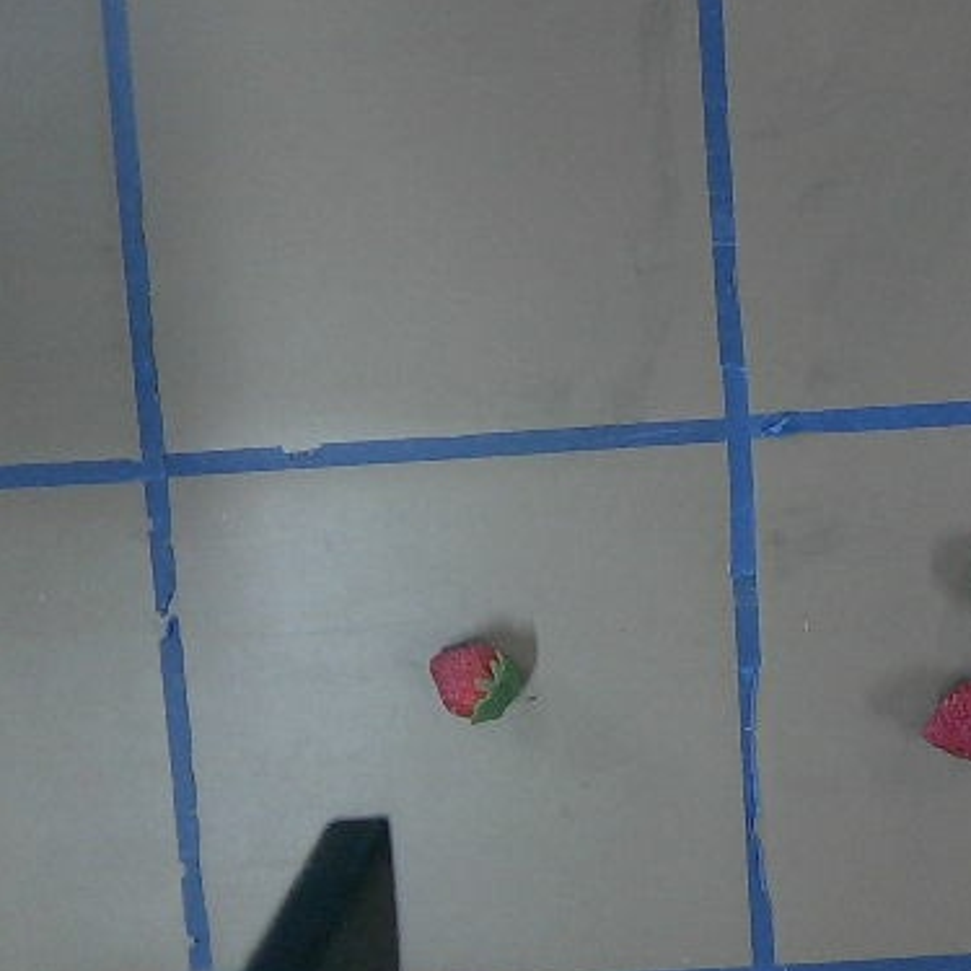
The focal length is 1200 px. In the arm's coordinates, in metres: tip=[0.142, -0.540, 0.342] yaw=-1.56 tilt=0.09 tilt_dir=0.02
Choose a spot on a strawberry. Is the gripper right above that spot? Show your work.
Strawberry: pixel (477, 677)
Where the gripper would land: (701, 533)
Gap right in the picture ≈ -0.092 m
Gap up in the picture ≈ -0.053 m
Picture right, in the arm's axes = (cos(yaw), sin(yaw)) = (cos(-1.56), sin(-1.56)) = (0.011, -1.000)
Picture up, in the arm's axes = (-sin(yaw), cos(yaw)) = (1.000, 0.011)
Move = gap right × picture right + gap up × picture up = -0.092 × (0.011, -1.000) + (-0.053) × (1.000, 0.011) = (-0.054, 0.091) m
New position = tip + move = (0.142, -0.540) + (-0.054, 0.091) = (0.088, -0.449) m
Distance to move = √((-0.054)² + 0.091²) = 0.106 m
Lined up (within 0.02 m)? 0.106 ≥ 0.02, so no
